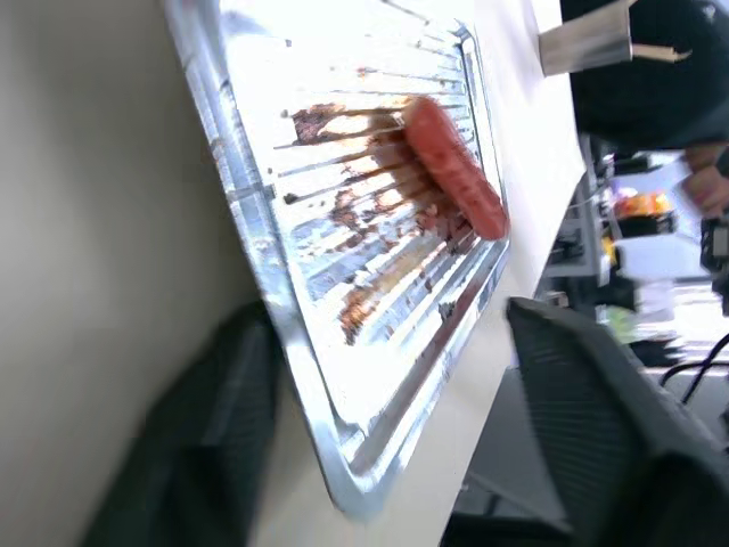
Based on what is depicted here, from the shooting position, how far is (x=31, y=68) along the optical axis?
0.066 metres

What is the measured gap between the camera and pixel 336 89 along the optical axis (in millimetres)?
126

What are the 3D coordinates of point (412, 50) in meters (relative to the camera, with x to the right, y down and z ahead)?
(0.019, -0.088, 0.175)

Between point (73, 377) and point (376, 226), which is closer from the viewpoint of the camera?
point (73, 377)

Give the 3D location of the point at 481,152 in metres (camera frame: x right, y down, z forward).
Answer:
(0.063, -0.067, 0.243)

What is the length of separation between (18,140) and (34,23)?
1.8 centimetres

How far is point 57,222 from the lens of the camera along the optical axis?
6.8cm

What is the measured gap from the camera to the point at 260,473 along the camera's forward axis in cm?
7.6

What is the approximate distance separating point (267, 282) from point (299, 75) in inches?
2.38

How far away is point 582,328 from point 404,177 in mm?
91

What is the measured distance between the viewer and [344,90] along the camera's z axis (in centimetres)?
13.0

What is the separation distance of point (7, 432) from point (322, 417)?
0.157ft

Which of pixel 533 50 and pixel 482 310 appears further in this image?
pixel 533 50

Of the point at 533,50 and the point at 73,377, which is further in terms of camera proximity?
the point at 533,50

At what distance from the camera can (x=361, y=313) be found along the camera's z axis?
0.122m

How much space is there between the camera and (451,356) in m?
0.154

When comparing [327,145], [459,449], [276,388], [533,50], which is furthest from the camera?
[533,50]

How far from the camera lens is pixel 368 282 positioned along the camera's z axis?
0.421ft

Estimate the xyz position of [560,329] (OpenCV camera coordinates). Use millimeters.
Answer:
(34, 10, 78)

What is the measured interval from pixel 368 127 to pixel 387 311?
57 millimetres

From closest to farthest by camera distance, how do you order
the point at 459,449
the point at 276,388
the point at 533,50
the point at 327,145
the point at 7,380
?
the point at 7,380, the point at 276,388, the point at 327,145, the point at 459,449, the point at 533,50

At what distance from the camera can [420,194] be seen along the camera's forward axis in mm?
163
